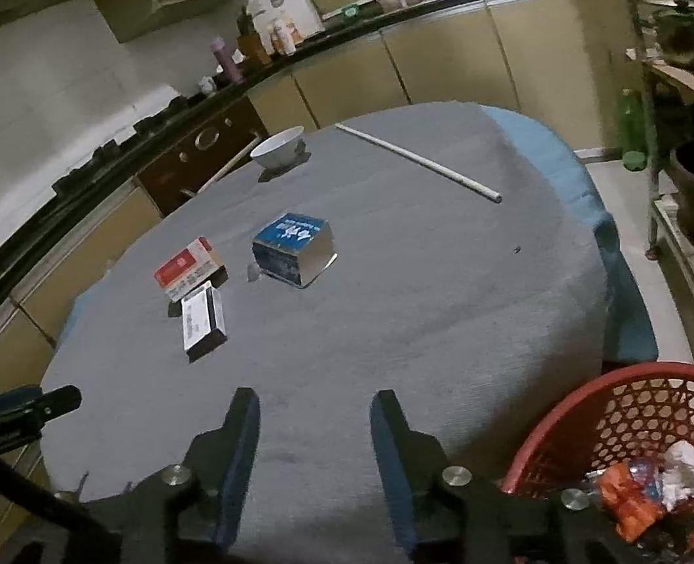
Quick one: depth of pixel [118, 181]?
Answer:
The camera is 82.9 cm from pixel [118, 181].
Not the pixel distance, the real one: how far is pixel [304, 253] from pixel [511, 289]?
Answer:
Roughly 20.7 cm.
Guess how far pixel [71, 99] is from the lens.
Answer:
The depth is 119.1 cm.
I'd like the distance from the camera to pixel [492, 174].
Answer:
Roughly 43.9 cm from the viewpoint.
